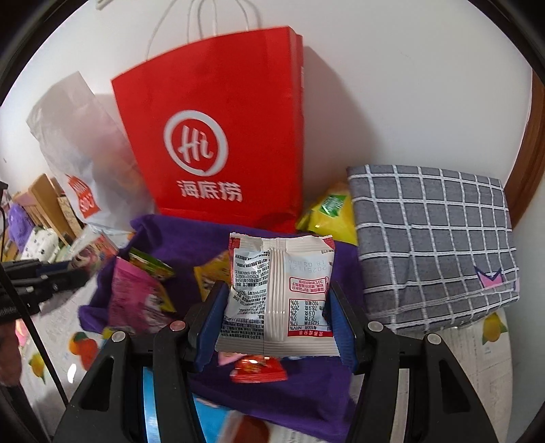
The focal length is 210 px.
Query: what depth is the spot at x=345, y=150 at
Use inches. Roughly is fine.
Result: 12 in
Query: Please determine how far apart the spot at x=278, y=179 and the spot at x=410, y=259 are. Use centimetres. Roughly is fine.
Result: 19 cm
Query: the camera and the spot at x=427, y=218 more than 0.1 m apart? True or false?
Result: true
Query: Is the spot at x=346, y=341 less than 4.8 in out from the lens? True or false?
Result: true
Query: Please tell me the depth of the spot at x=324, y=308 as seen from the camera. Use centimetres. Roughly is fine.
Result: 10 cm
